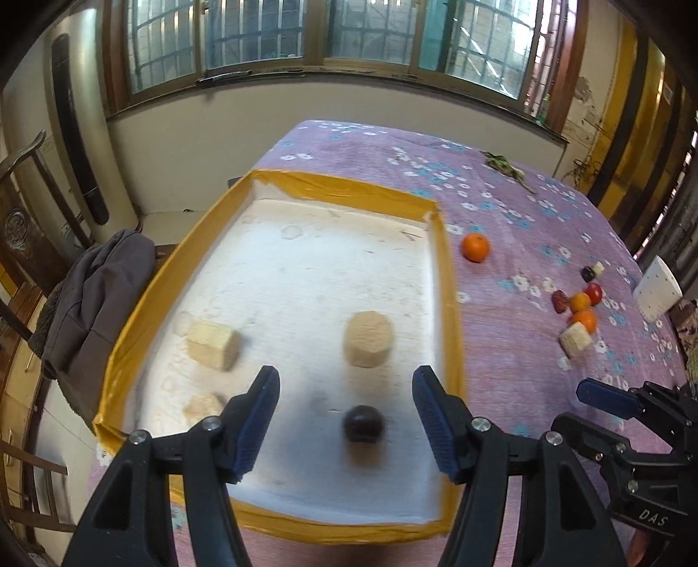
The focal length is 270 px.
> Q: distance between the square block @ (213, 347) and the spot at (218, 217)?
14.9 centimeters
> So how far is the dark plum @ (363, 424) from the yellow-edged tray @ (279, 186)?
27.4 centimeters
> What's the camera depth reading for the dark plum @ (363, 424)?
15.1 centimeters
> is the camera less than 9 centimeters away from the square block @ (213, 347)
no
> what is distance of the round cork block @ (369, 339) to the camera
17.9 centimeters
